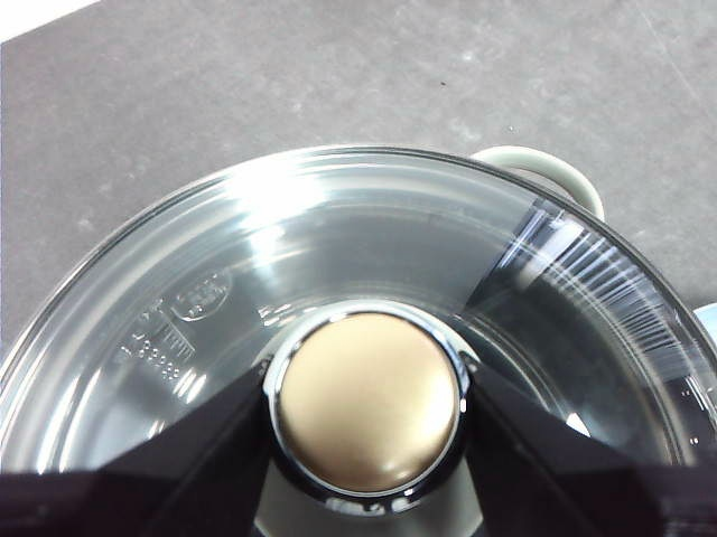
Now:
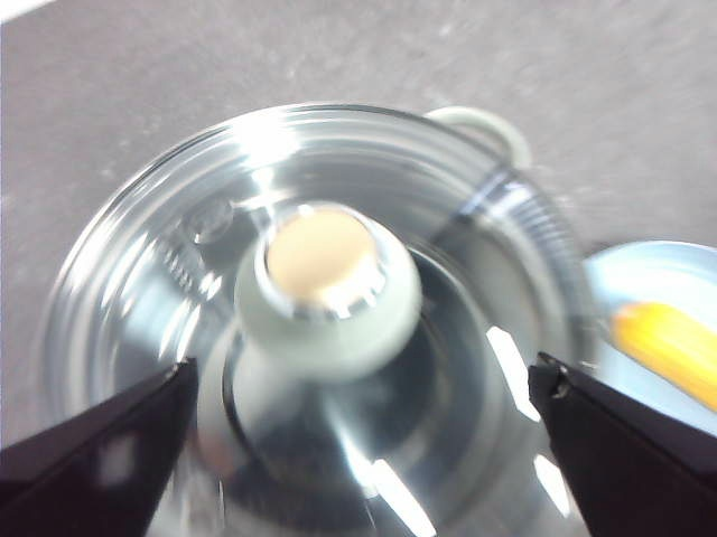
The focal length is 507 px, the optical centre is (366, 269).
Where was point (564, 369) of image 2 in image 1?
on the gripper
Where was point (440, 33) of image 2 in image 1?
[462, 59]
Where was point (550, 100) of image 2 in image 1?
[592, 131]
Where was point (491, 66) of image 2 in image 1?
[521, 95]
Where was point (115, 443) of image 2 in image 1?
on the gripper
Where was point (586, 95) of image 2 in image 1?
[632, 126]
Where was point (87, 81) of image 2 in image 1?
[66, 118]
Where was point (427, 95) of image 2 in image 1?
[451, 128]
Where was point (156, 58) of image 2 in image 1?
[144, 92]
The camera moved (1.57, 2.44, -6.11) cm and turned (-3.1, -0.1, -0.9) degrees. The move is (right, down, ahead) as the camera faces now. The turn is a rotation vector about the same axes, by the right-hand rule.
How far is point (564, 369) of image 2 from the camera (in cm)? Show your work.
Same point in image 1: it moves with the camera, so can't triangulate
Estimated depth ≈ 11.7 cm
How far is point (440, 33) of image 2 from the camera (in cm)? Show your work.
Same point in image 1: (462, 59)
Lens distortion: small
Corrected for the turn = (462, 59) rotated by (3.1, 0.1, 0.9) degrees = (469, 28)
Disparity in x = 469 − 440 = 29 px
Pixels from centre = 469 − 366 = 103 px
Depth = (focal length × move right − pixels from centre × move ahead) / disparity = (507 × 1.57 − 103 × (-6.11)) / 29 = (795.99 − (-629.33)) / 29 = 1425.32 / 29 = 49.1 cm
